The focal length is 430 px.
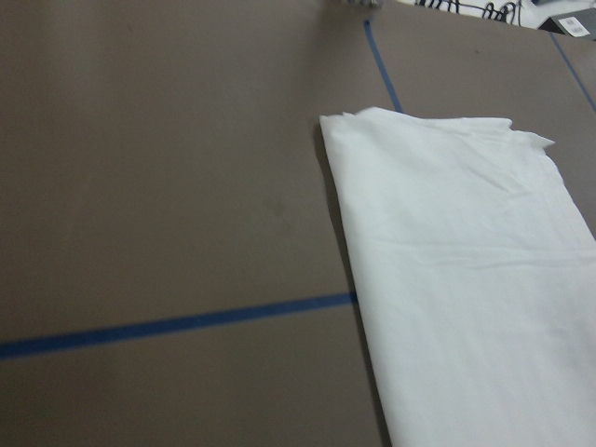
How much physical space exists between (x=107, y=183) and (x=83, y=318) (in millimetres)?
101

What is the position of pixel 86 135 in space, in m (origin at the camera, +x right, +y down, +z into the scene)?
(-0.162, -0.069, 0.329)

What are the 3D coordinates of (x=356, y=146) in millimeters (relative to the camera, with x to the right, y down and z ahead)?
(57, -79, 431)

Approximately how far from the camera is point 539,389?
0.377 m

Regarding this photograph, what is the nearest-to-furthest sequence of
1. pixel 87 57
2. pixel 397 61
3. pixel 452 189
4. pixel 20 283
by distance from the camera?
pixel 20 283 → pixel 87 57 → pixel 452 189 → pixel 397 61

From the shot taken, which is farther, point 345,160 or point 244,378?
point 345,160

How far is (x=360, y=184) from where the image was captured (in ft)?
1.341

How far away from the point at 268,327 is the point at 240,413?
0.199 feet

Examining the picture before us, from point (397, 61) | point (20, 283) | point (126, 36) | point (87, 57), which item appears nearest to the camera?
point (20, 283)

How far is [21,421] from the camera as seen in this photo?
0.237 meters

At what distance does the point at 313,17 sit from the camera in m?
0.504

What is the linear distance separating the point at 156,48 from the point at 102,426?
31.4 centimetres

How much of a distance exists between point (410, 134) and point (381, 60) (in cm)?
10.8

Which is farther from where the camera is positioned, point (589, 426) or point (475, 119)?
point (475, 119)

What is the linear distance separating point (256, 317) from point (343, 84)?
0.281 m

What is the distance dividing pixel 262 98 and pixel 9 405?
1.018 feet

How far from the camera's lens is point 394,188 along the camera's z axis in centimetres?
42.4

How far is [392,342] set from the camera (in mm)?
342

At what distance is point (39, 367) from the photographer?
25.1cm

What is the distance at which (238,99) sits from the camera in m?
0.403

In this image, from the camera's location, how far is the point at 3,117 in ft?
1.021

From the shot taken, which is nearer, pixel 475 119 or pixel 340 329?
pixel 340 329

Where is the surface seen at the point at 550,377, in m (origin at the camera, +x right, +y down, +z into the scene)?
(0.227, 0.136, 0.388)
